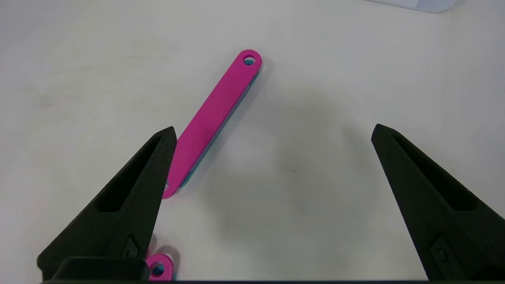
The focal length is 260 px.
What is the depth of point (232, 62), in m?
0.196
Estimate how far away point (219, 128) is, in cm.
18.8
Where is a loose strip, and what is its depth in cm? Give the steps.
Position in the image: (215, 118)
Edges: (195, 115), (220, 132)
Apparent span = √((220 − 195)² + (132 − 115)²) = 30 px
True span ≈ 2.2 cm
Distance = focal length × true span ÷ apparent span = 260 × 2.2 ÷ 30 = 19.1 cm
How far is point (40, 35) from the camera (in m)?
0.222
